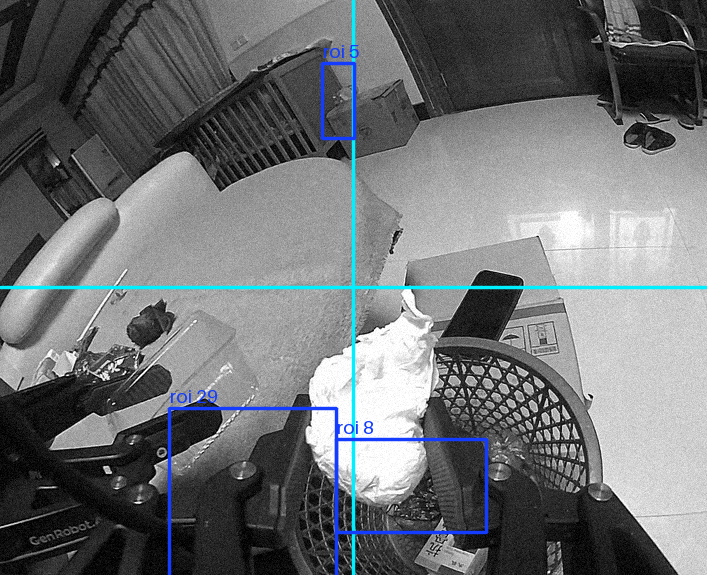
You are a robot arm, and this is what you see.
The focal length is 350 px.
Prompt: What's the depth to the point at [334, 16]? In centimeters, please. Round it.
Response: Roughly 195 cm from the viewpoint.

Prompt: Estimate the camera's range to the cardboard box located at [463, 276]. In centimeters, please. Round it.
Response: Looks like 50 cm.

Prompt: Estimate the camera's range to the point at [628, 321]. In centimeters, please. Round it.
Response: It's about 73 cm away.

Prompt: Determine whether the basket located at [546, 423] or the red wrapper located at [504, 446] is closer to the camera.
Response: The nearer one is the basket.

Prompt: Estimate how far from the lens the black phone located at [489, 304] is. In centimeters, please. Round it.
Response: That's 44 cm.

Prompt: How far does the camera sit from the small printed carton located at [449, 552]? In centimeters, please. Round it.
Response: It's roughly 21 cm from the lens.

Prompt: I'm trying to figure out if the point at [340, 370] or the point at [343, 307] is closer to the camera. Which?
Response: The closer one is the point at [340, 370].

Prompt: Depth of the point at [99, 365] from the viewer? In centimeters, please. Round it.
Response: Estimated at 40 cm.

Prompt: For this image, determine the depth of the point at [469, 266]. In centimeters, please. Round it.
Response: It's 51 cm away.

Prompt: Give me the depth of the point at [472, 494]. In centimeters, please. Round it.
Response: It's roughly 7 cm from the lens.

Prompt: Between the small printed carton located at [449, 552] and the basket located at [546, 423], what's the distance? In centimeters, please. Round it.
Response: About 13 cm, straight-line.

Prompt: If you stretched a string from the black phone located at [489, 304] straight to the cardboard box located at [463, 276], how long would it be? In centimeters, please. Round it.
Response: Looks like 8 cm.

